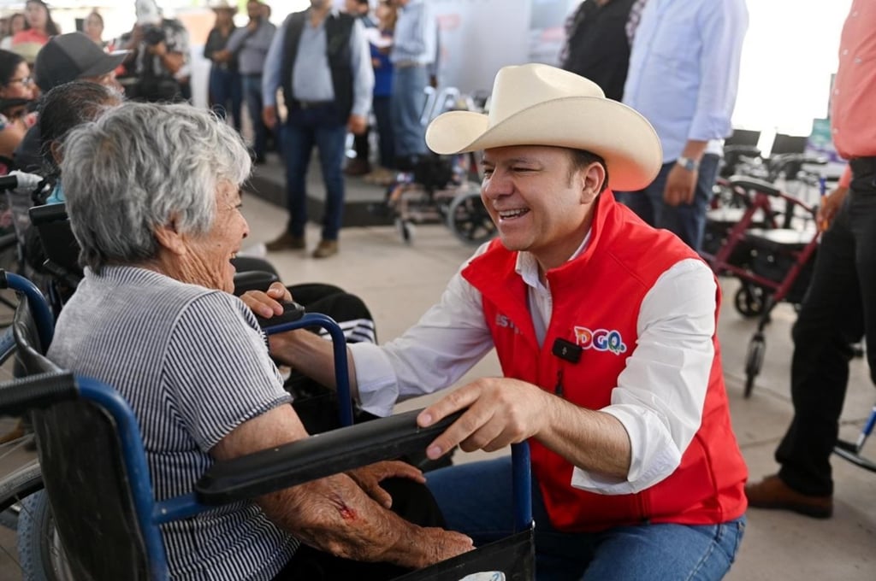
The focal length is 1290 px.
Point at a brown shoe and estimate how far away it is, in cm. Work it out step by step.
Pixel: (788, 499)
Edge pixels: (745, 488), (832, 509)
Size in pixels = √((832 - 745)² + (509 - 488)²) = 89 px
True size ≈ 23.2 cm
Depth = focal length × true size / size in pixels = 1290 × 23.2 / 89 = 336.3 cm
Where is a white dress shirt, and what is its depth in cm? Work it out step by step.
Pixel: (636, 394)
Edge pixels: (350, 347), (709, 372)
Size in pixels = √((709 - 350)² + (372 - 347)²) = 360 px
True size ≈ 65.8 cm
Depth = focal length × true size / size in pixels = 1290 × 65.8 / 360 = 235.8 cm
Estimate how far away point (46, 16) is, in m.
3.87
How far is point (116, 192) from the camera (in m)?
2.06
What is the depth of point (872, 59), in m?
3.00
